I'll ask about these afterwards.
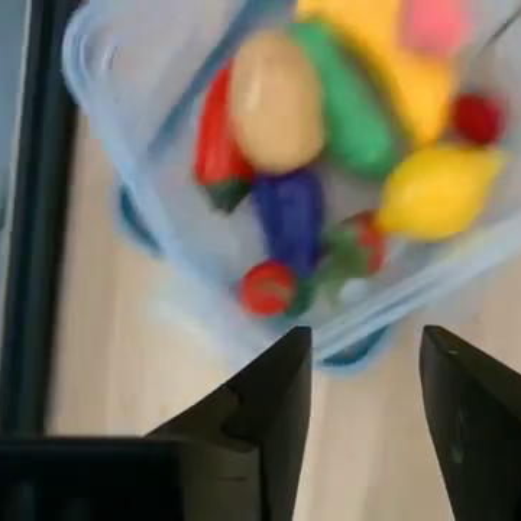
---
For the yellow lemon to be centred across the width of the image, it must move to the left.
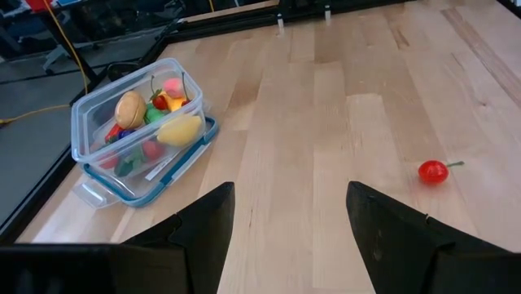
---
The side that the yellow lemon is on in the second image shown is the left.
